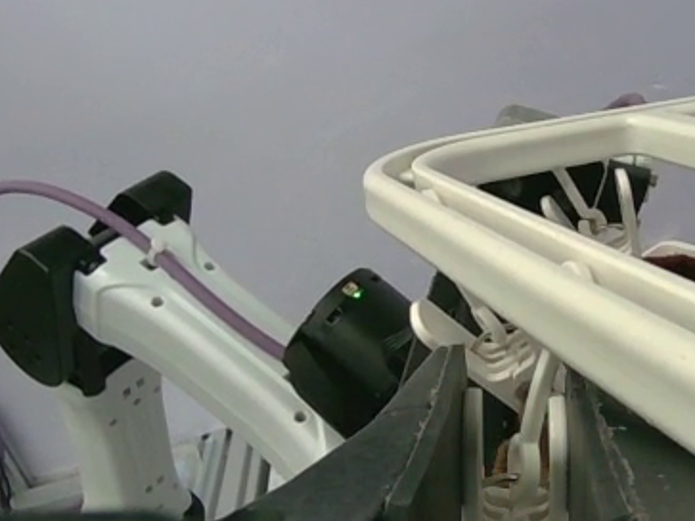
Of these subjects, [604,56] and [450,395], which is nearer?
[450,395]

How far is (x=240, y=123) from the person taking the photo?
890 millimetres

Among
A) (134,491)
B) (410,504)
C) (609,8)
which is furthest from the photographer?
(609,8)

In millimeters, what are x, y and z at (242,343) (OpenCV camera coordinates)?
(-50, 42, 432)

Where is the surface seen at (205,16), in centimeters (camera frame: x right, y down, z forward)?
(-13.3, -23.8, 84.9)

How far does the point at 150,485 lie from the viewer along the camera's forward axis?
0.584m

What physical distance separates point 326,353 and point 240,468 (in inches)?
24.96

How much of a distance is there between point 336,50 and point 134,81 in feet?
0.654

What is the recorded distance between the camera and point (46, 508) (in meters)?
1.011

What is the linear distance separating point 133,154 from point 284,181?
152 mm

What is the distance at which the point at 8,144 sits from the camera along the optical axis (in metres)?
0.906

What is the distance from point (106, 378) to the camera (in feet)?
1.680

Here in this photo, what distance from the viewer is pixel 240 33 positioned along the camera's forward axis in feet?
2.804

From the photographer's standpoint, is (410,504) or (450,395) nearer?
(410,504)

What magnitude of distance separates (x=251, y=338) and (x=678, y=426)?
0.348 m

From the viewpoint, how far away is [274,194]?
920mm

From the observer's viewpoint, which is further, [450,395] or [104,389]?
[104,389]

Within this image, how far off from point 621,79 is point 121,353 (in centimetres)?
60.1

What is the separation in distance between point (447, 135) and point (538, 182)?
2.003 ft

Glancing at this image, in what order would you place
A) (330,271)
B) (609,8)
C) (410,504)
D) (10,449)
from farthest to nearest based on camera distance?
(10,449) → (330,271) → (609,8) → (410,504)

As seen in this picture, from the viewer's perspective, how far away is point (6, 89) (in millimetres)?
884

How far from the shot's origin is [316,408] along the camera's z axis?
37.8cm

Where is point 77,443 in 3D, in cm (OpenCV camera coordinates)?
(-16.1, 11.2, 55.0)
